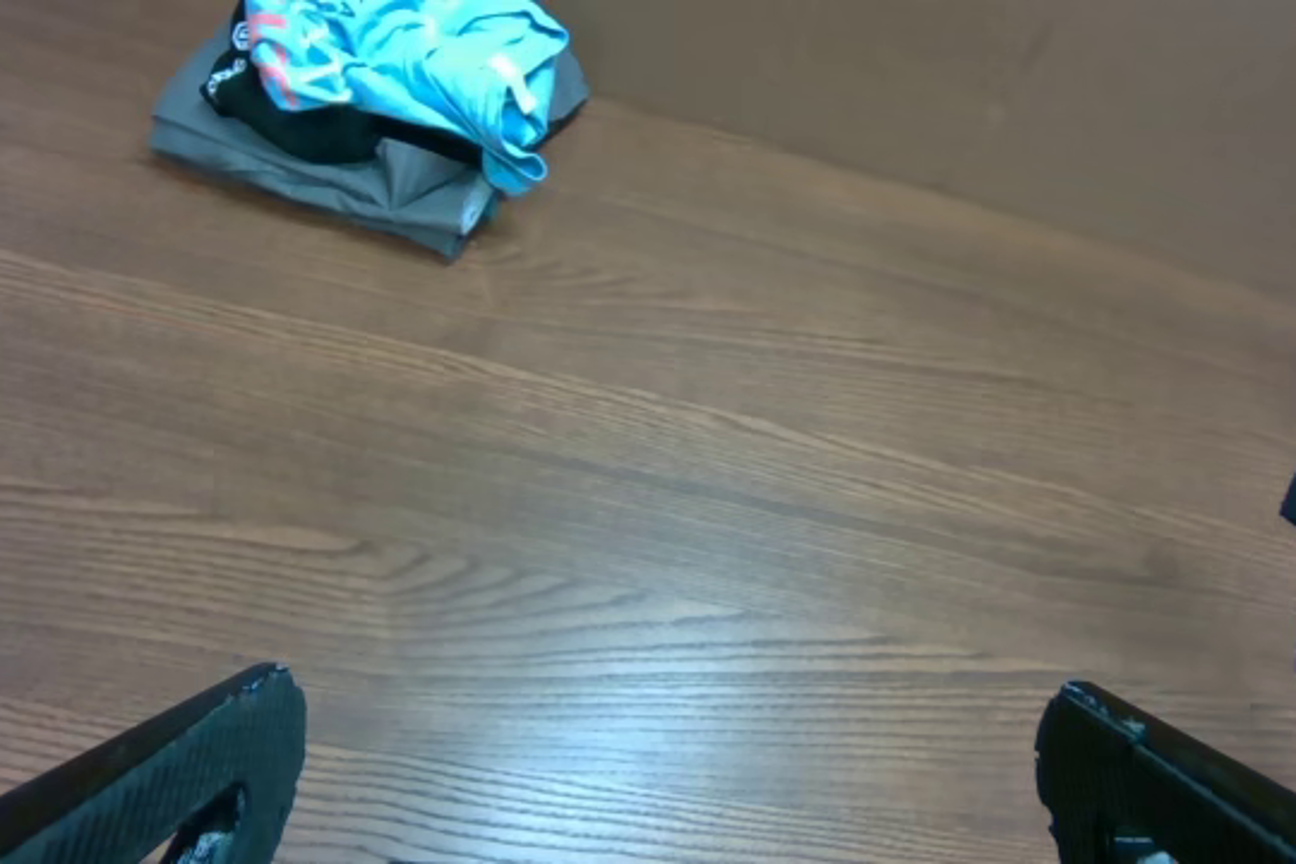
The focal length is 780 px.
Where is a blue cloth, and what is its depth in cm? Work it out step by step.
Location: (442, 63)
Endpoints: (272, 98), (550, 98)
Size in pixels = 550 - 272 = 278 px
True size ~ 20.5 cm
Distance from the camera = focal length * true size / size in pixels = 780 * 20.5 / 278 = 57.5 cm
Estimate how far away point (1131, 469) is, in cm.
70.5
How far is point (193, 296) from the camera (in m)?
0.546
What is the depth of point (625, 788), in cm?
44.7
